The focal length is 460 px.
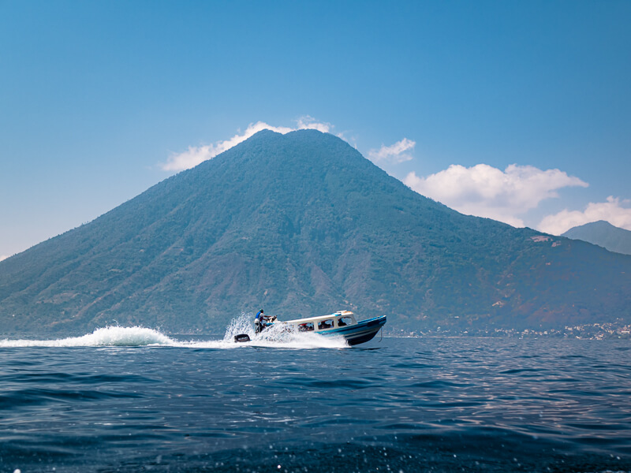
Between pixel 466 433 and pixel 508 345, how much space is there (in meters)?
61.1

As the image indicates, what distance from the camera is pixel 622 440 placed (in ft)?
29.3

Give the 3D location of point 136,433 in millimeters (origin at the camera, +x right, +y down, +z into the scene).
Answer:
(-3432, 3796, 8773)

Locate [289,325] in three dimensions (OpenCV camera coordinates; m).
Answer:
(-2.34, 8.10, 41.69)

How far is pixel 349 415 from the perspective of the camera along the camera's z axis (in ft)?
35.4

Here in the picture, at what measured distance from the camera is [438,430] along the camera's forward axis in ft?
30.8

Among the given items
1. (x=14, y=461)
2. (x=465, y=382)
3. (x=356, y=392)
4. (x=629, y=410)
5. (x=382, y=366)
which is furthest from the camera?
(x=382, y=366)

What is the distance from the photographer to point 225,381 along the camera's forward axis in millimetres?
16297

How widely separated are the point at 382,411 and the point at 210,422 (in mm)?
4210

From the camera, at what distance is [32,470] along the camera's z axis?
6805 mm

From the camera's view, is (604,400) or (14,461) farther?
(604,400)

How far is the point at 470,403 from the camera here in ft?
41.5

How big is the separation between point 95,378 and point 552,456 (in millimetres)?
14608

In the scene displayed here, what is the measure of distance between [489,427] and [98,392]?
10.6 meters

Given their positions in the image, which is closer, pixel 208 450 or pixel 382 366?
pixel 208 450

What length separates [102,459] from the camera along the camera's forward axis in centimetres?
736

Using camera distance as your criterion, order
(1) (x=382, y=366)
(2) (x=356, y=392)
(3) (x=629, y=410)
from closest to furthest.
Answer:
(3) (x=629, y=410) < (2) (x=356, y=392) < (1) (x=382, y=366)

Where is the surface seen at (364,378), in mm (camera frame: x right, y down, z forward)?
(1895, 5563, 17844)

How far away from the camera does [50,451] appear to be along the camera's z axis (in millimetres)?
7609

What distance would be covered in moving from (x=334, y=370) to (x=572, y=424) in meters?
11.7

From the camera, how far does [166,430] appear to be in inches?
360

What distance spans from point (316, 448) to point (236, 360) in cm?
1814

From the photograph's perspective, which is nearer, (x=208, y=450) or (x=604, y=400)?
(x=208, y=450)
